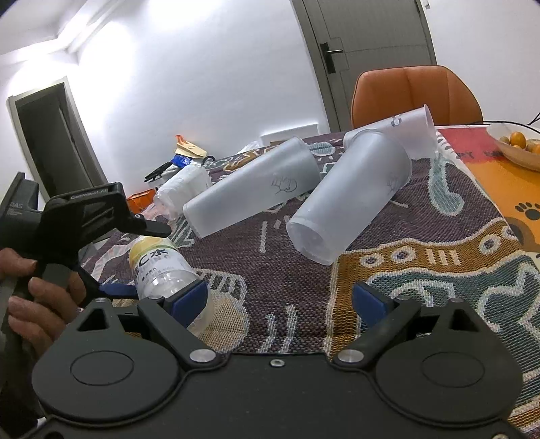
i wonder if the larger cup located at <375, 166> is wider than 32 mm
Answer yes or no.

Yes

What depth does the camera see the white label located at <158, 261> at? In mm, please.

Around 204 mm

How far back from the lens is the larger cup located at <375, 166>? In mm, please.

Around 236 mm

